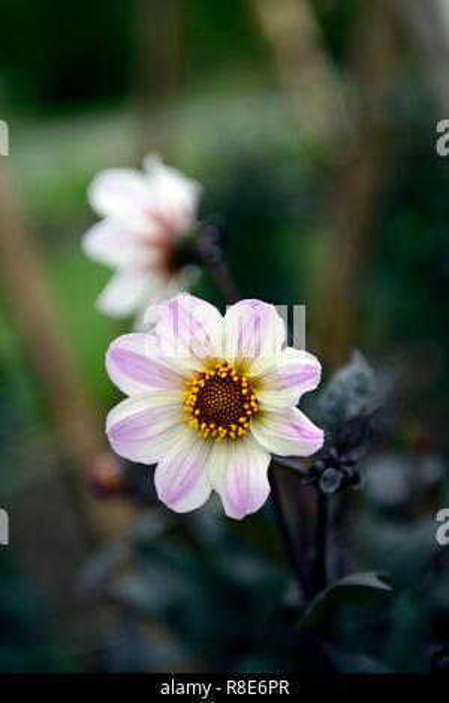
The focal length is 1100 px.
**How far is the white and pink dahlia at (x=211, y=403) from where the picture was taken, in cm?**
Around 42.5 centimetres.

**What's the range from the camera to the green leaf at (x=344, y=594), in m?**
Roughly 0.444 metres.

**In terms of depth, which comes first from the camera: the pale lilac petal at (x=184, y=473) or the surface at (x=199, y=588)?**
The pale lilac petal at (x=184, y=473) is closer.

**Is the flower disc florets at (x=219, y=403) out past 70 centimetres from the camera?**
Nope.

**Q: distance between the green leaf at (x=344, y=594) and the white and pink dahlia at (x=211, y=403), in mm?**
Close to 97 millimetres.

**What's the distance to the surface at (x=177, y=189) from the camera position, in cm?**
That's 59.4 centimetres.

